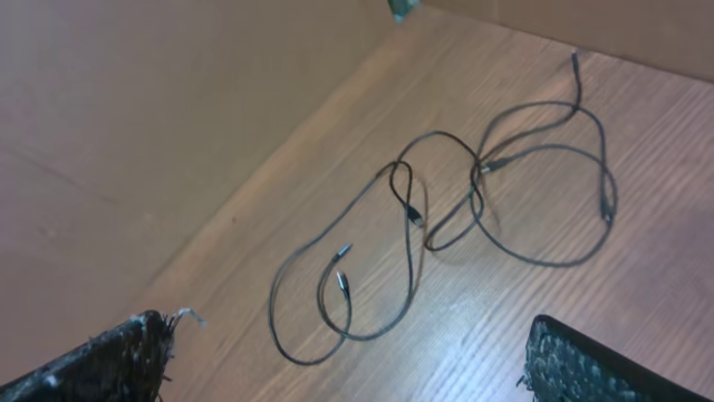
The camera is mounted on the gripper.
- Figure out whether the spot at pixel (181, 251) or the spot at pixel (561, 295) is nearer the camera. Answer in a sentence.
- The spot at pixel (561, 295) is in front.
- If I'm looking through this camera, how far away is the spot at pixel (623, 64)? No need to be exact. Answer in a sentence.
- That's 54 centimeters.
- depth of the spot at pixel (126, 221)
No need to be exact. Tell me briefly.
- About 69 centimeters.
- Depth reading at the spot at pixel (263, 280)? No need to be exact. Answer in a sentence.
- The spot at pixel (263, 280) sits about 65 centimeters away.
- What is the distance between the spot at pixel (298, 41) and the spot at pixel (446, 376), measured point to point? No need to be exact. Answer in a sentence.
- It comes to 63 centimeters.
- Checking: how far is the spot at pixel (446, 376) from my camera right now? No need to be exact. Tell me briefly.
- 46 centimeters or so.
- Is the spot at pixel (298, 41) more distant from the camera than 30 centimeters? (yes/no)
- Yes
